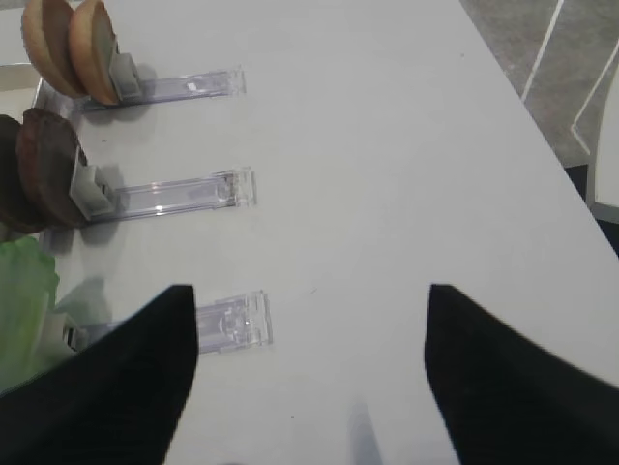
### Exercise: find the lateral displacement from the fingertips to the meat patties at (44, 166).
18.3 cm left

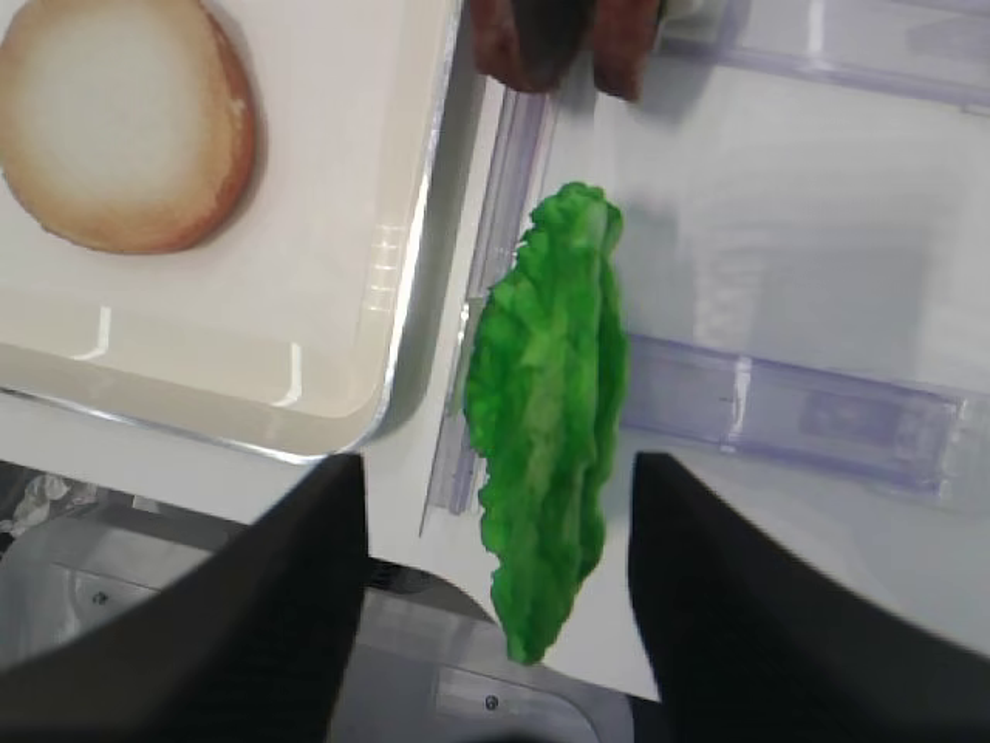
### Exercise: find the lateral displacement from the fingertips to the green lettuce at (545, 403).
1.2 cm right

